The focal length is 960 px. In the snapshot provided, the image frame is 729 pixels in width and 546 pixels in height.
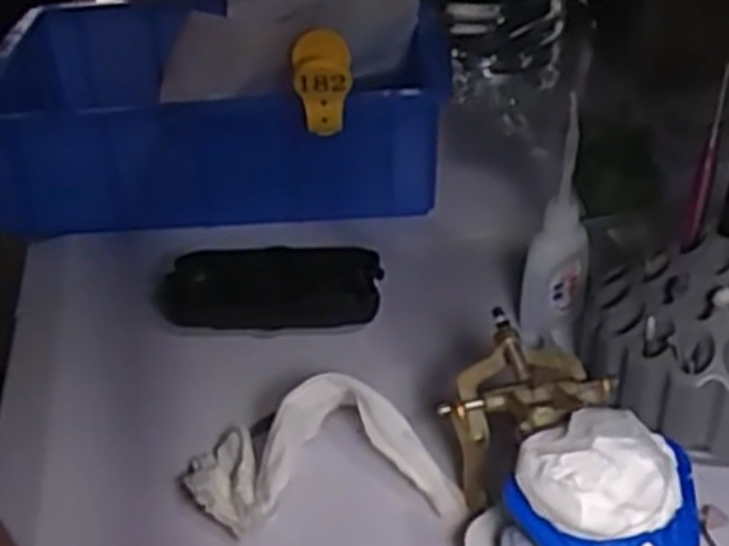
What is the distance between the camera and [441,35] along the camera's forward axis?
0.703 meters

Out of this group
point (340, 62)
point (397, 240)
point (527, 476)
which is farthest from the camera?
point (397, 240)

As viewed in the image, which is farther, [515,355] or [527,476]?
[515,355]

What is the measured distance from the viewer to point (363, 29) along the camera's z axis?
61.3 cm

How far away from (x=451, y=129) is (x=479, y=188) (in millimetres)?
85

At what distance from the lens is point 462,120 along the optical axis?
71.4 cm

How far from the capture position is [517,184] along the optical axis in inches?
24.61

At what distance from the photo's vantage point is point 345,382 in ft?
1.361

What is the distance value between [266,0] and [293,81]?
0.052 m

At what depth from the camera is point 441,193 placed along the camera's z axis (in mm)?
615

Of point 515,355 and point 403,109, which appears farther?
point 403,109

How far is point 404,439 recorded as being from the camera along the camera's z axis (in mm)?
410

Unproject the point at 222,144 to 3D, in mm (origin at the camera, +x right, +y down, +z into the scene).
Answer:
(-84, -76, 564)

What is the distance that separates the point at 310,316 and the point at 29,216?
8.31 inches

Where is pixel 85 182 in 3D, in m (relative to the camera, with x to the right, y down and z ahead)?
(-0.171, -0.056, 0.579)

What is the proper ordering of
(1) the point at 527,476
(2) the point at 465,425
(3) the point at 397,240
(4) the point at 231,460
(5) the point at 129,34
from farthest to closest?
(5) the point at 129,34
(3) the point at 397,240
(4) the point at 231,460
(2) the point at 465,425
(1) the point at 527,476

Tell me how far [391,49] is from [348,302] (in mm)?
216

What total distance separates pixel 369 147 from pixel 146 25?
8.24 inches

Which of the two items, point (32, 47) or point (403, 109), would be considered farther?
point (32, 47)

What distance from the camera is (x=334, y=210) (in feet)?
1.950

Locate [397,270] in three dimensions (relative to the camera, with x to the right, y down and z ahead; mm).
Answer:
(18, -1, 551)

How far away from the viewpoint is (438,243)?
22.74 inches

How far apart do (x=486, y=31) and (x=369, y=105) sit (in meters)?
0.183
